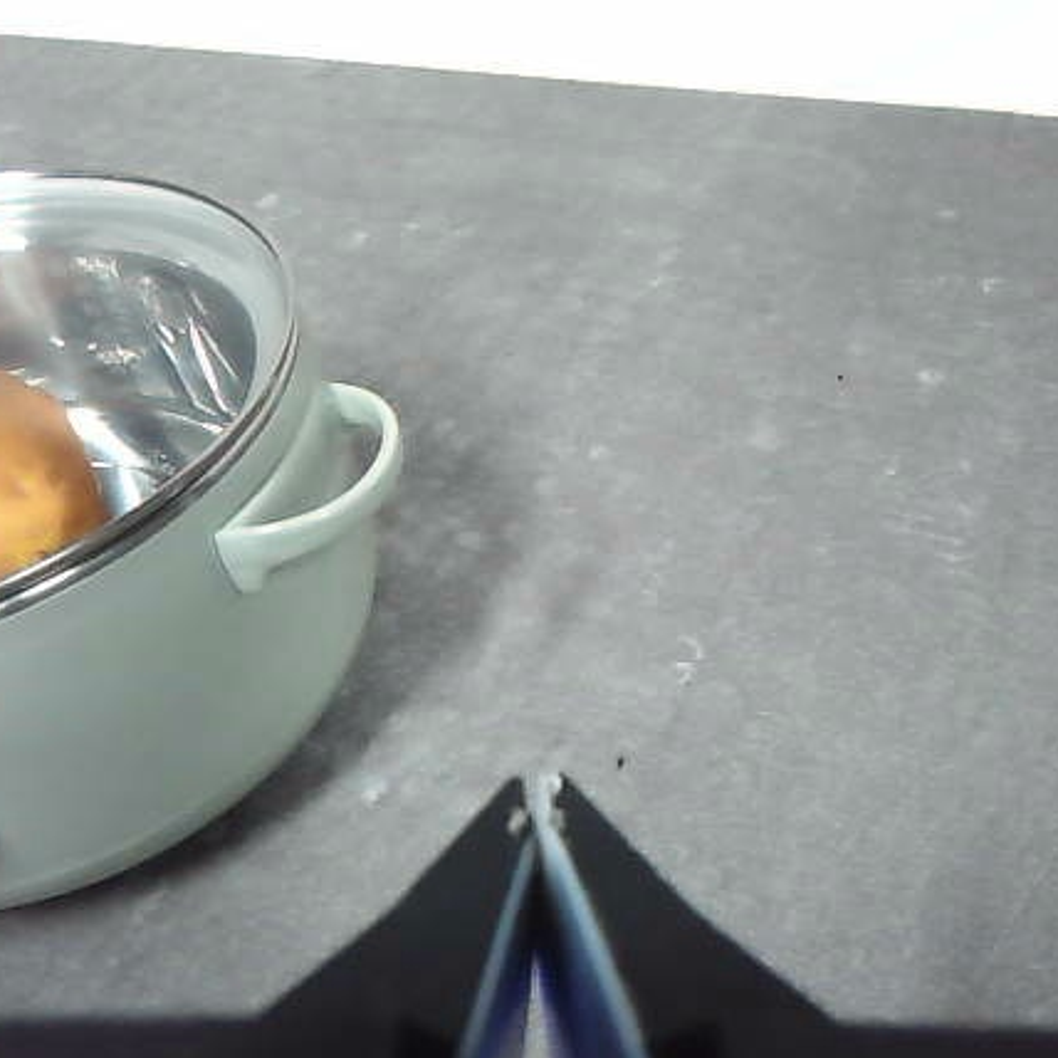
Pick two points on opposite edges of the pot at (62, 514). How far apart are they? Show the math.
Physical size ≈ 25.2 cm
Edge pixels: (54, 893), (71, 177)
Apparent size = sqrt((71 - 54)^2 + (893 - 177)^2) = 716 px
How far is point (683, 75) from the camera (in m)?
0.745
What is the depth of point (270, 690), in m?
0.348
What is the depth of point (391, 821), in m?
0.380
